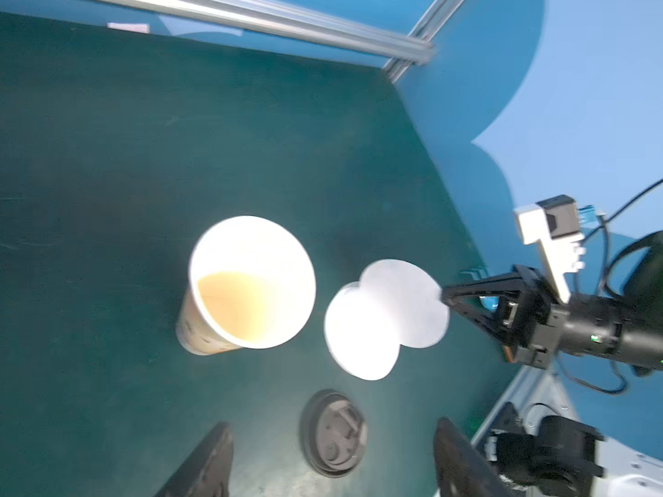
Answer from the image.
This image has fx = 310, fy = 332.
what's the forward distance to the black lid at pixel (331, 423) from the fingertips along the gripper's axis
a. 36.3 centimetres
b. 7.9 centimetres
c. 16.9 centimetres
c
